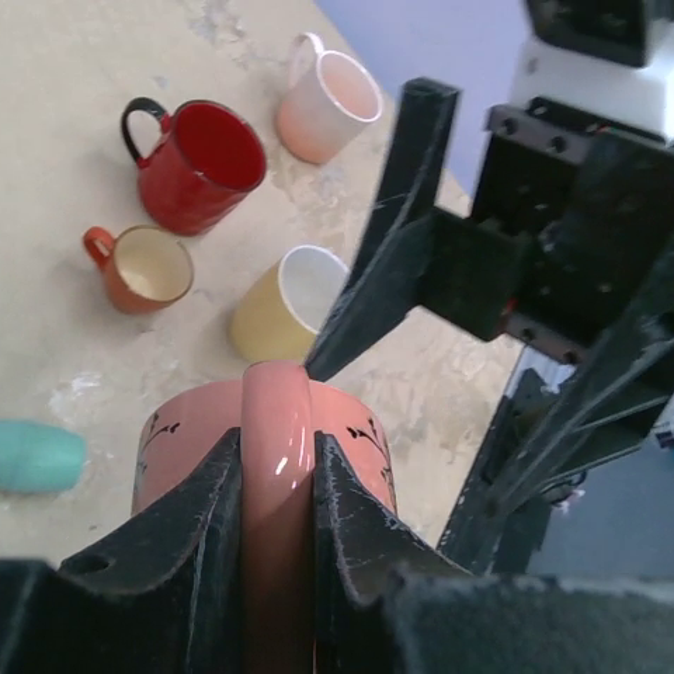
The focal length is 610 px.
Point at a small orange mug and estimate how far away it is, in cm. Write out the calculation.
Pixel: (141, 259)
Edges: (127, 231), (163, 307)
Apparent size = sqrt((163 - 127)**2 + (307 - 231)**2) = 84 px
Real size ~ 6.4 cm
Depth = focal length * real size / apparent size = 610 * 6.4 / 84 = 46.5 cm
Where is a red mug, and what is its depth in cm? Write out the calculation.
Pixel: (191, 204)
Edges: (139, 174), (259, 140)
Apparent size = sqrt((259 - 139)**2 + (174 - 140)**2) = 125 px
Real size ~ 10.8 cm
Depth = focal length * real size / apparent size = 610 * 10.8 / 125 = 52.7 cm
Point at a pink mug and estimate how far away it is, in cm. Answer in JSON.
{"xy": [281, 406], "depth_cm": 12.2}
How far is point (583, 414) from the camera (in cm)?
18.5
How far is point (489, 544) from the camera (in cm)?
63.4
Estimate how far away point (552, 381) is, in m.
0.792
